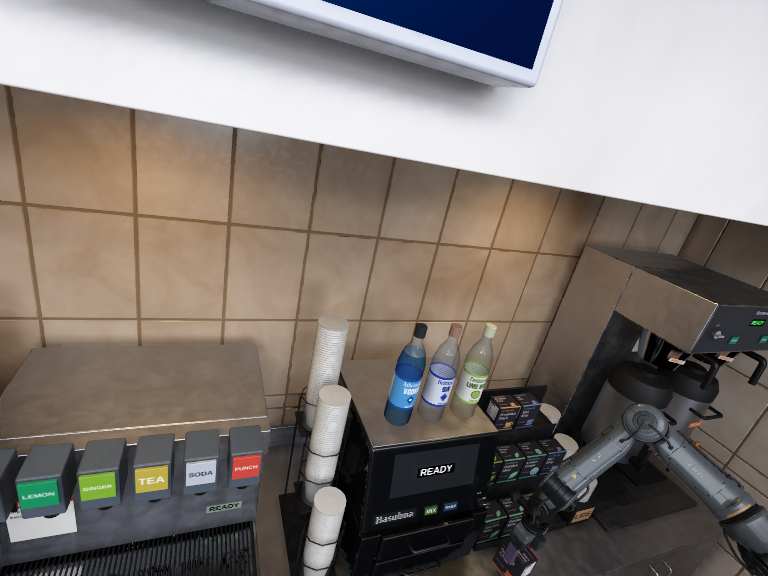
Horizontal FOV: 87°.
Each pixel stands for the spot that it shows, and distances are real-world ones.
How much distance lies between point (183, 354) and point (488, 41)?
3.904 feet

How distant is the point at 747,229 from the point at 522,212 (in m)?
1.02

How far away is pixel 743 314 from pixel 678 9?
1323mm

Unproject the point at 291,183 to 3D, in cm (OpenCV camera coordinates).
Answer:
(-26.7, -30.2, 116.9)

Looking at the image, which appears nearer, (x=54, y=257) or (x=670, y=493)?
(x=54, y=257)

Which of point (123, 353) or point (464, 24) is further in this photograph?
point (123, 353)

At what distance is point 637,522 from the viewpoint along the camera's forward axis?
1.57m

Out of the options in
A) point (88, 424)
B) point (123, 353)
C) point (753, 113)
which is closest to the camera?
point (753, 113)

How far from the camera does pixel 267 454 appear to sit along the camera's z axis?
151.5 centimetres

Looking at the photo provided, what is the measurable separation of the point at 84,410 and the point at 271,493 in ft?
2.23

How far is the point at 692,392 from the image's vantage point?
61.79 inches

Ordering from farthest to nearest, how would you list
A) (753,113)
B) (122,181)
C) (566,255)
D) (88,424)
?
(566,255) → (122,181) → (88,424) → (753,113)

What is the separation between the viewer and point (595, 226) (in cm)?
166.7

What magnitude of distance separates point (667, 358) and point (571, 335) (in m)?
0.35

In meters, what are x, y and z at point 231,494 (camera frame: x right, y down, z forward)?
(-0.416, 0.563, 1.105)

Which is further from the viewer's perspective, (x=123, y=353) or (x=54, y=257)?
(x=123, y=353)

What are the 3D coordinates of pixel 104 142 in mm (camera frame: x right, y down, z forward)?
(-673, -350, 975)

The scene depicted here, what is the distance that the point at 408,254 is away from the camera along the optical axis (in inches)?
55.58

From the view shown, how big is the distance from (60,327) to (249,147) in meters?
0.72

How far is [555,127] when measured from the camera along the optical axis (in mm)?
361

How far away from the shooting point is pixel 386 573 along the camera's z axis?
115.8cm

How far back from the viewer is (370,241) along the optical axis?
1339 mm

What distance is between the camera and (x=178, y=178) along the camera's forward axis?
1.06m
